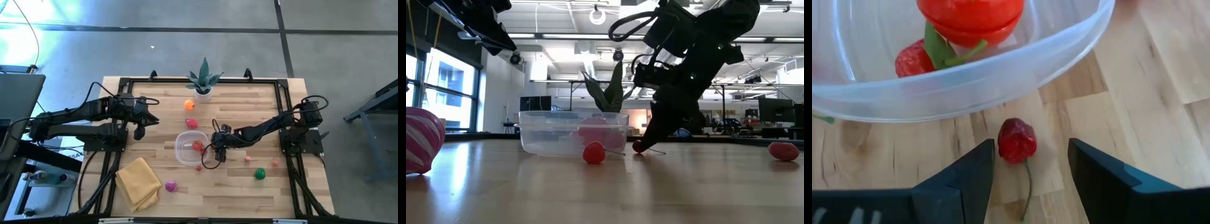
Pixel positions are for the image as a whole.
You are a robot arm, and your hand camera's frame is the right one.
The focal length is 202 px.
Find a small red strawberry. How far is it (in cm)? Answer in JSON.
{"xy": [911, 59], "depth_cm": 9.1}
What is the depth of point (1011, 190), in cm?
11.0
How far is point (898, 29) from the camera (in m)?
0.134
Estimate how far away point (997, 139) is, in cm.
11.7
